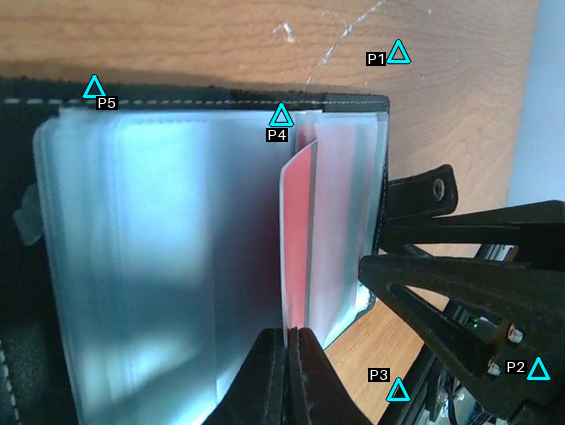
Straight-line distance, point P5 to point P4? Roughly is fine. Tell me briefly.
About 51 millimeters, straight-line.
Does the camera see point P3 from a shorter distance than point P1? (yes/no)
No
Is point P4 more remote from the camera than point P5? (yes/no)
Yes
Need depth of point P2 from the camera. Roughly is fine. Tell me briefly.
124 millimeters.
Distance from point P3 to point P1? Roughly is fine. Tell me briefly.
Around 258 millimeters, point to point.
